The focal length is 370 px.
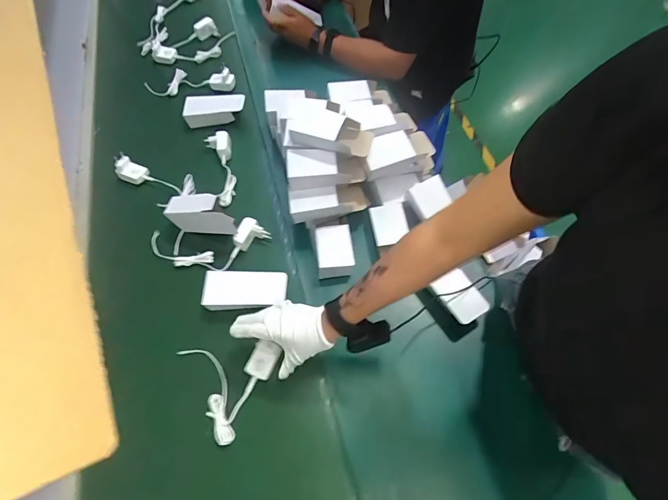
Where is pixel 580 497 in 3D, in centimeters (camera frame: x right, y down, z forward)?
(34.0, 34.1, 50.5)

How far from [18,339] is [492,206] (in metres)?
0.36

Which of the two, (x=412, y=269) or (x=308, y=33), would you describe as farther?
(x=308, y=33)

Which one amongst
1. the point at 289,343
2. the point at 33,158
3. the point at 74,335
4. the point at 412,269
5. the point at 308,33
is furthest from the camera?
the point at 308,33

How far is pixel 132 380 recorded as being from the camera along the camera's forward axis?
0.60 meters

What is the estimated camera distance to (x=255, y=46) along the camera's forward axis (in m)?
1.14

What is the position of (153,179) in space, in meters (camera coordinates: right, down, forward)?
(-0.407, -0.160, 0.825)

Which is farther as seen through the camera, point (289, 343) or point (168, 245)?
point (168, 245)

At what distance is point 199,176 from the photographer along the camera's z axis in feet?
2.68

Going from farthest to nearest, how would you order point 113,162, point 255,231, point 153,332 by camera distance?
point 113,162 > point 255,231 > point 153,332

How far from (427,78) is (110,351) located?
107.6 centimetres

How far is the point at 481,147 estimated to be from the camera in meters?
1.78

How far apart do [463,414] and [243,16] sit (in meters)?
1.38

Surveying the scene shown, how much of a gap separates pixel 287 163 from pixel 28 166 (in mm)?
445

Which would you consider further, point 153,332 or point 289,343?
point 153,332

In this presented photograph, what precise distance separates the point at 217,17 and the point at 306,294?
3.673 ft

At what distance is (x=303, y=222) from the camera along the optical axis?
2.333ft

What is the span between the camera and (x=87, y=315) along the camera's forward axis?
21.2 cm

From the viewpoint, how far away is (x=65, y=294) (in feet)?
0.71

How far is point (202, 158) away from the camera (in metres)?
0.84

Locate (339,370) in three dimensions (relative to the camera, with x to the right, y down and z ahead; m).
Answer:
(0.010, 0.211, 0.639)

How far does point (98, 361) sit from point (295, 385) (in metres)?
0.45

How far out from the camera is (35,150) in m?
0.28
